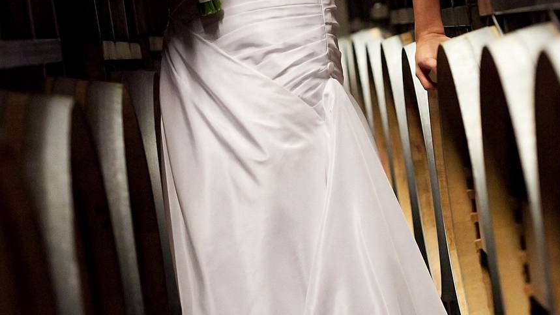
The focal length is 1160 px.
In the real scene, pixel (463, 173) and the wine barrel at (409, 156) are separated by 0.45 meters, point to point.
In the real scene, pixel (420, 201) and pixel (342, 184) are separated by 0.46 meters, point to point.
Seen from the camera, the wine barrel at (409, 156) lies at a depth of 2.84 meters.
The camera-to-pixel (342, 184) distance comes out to 2.51 meters.
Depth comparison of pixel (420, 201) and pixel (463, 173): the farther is pixel (420, 201).
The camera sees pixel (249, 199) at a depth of 2.49 meters.
